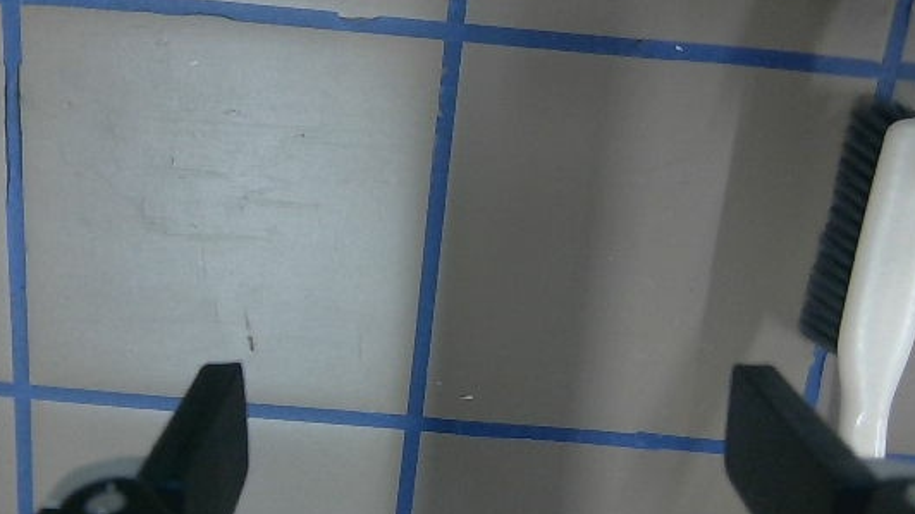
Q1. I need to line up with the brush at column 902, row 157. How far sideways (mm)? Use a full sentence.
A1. For the fingers to line up with the brush, the hand should shift 215 mm to the right.

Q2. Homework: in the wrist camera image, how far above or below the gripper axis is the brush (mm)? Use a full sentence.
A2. The gripper-frame vertical offset from the gripper line to the brush comes out to 6 mm up.

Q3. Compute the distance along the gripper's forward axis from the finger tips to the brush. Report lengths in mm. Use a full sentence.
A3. To be level with the brush, the gripper must still advance 246 mm.

